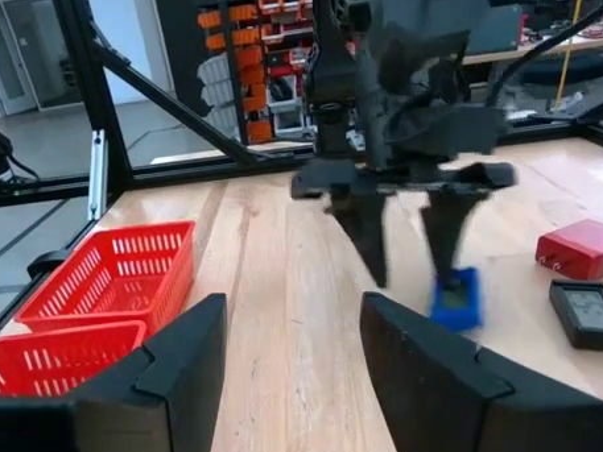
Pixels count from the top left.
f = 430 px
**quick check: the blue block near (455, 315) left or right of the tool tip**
Going by the photo, right.

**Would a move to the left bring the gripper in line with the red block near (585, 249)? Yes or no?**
No.

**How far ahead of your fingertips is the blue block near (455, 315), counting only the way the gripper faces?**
Still 17.5 centimeters.

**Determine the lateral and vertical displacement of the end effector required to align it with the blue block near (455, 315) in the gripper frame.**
It's 13.8 centimeters right and 10.7 centimeters down.

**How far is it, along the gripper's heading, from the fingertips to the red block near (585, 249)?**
Around 21.7 centimeters forward.

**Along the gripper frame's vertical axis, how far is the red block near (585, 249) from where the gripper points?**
It's 7.2 centimeters down.

